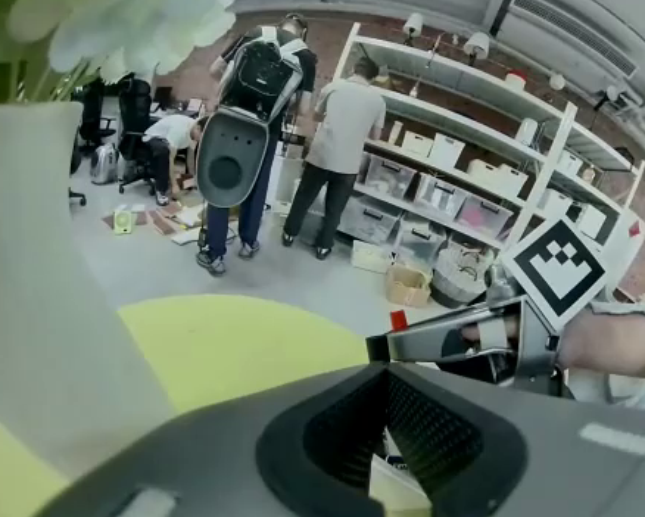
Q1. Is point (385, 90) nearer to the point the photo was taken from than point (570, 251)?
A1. no

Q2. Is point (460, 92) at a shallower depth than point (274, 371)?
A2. no

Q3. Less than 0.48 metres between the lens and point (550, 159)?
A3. no

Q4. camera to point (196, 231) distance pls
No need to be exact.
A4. 1.6 metres

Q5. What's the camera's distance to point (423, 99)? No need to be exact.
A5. 1.8 metres

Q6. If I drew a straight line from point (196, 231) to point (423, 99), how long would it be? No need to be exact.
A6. 2.3 metres

